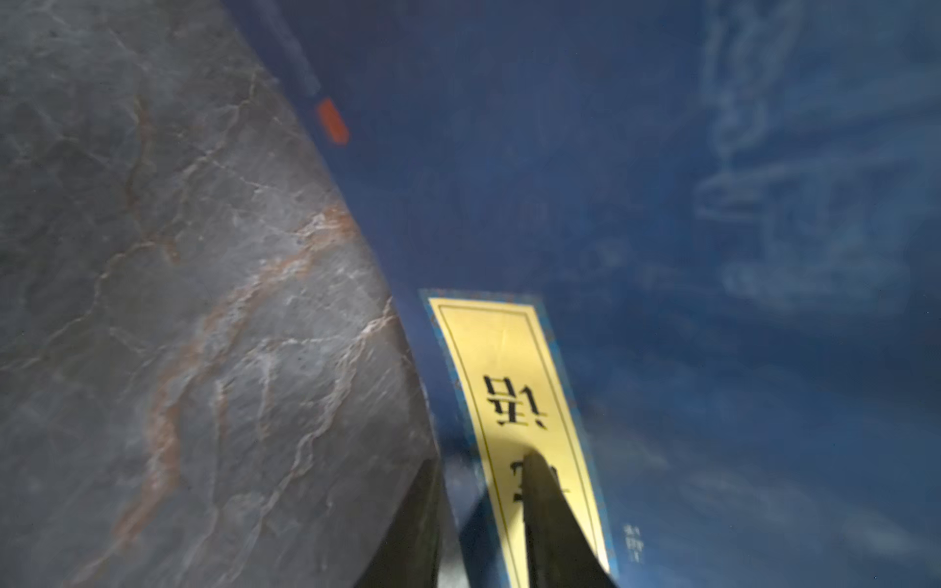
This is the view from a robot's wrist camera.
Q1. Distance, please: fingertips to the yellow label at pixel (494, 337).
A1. Around 3.8 cm

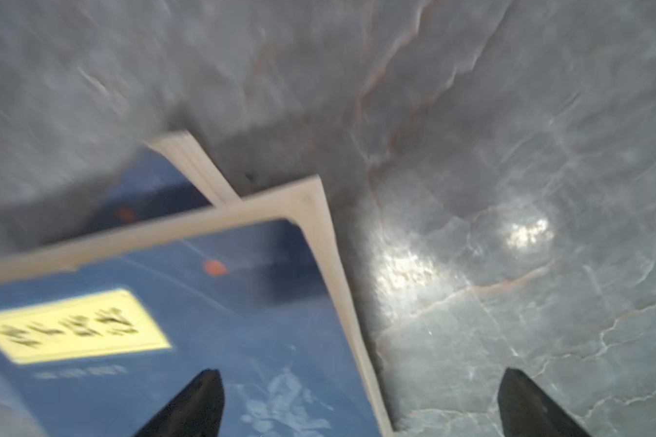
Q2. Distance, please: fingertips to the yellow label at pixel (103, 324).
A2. Around 11.1 cm

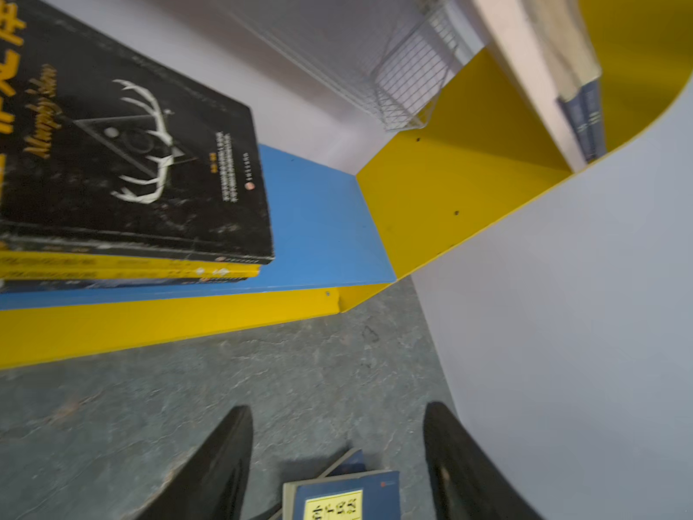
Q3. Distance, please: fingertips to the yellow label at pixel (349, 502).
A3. Around 36.9 cm

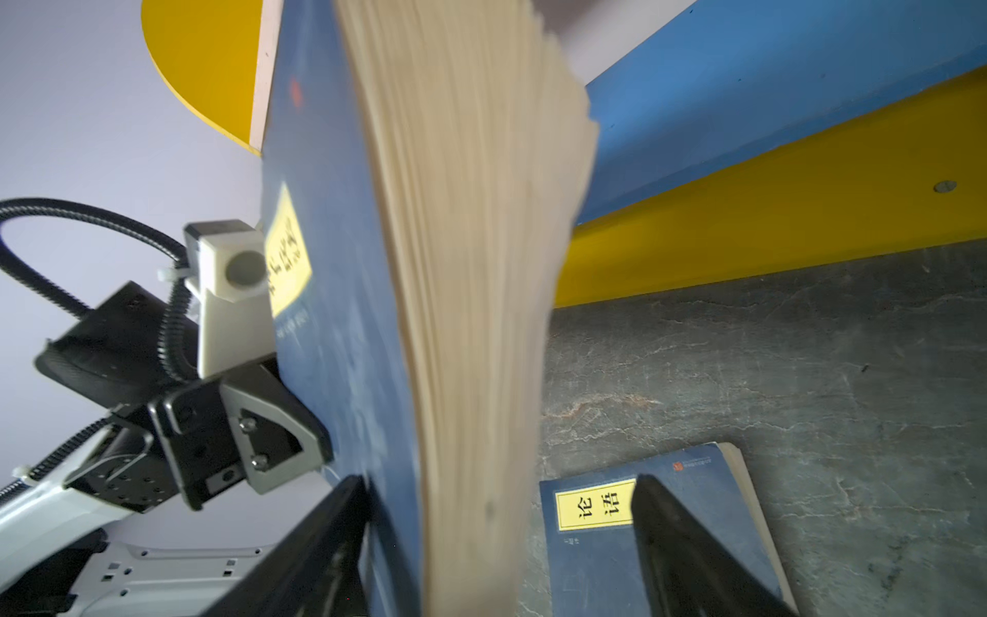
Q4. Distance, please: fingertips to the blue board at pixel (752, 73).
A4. Around 29.5 cm

